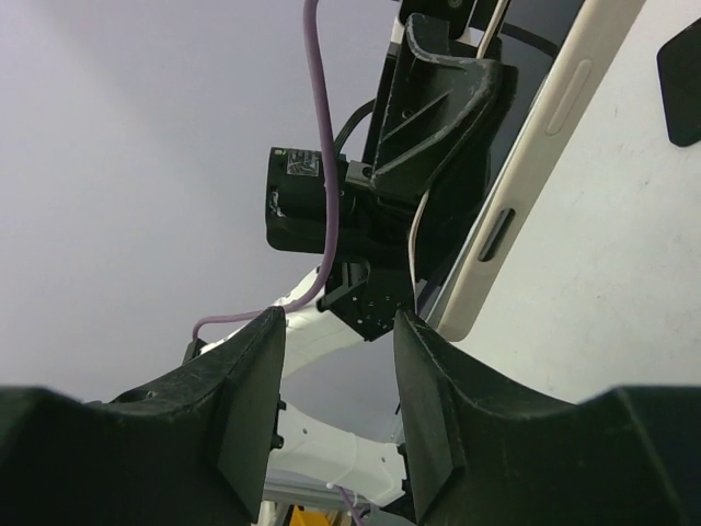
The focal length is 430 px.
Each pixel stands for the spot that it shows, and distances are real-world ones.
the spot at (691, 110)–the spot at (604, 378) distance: 12 inches
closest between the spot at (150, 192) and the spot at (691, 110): the spot at (691, 110)
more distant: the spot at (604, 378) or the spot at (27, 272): the spot at (27, 272)
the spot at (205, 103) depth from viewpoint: 27 inches
